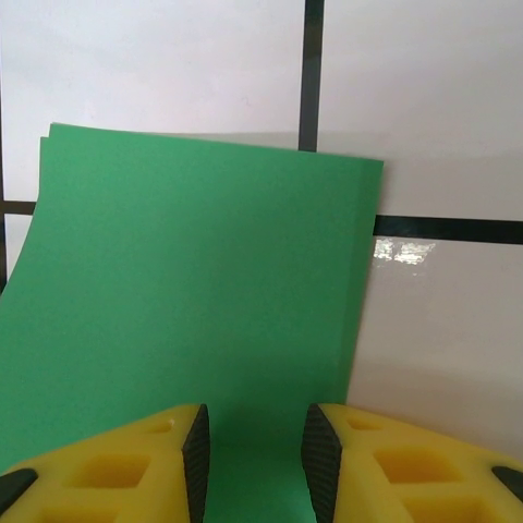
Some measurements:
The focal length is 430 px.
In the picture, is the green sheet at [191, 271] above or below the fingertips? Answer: above
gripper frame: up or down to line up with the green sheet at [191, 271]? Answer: up
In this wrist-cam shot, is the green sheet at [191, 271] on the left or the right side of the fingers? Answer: left
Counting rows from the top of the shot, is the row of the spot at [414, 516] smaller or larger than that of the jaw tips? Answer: larger
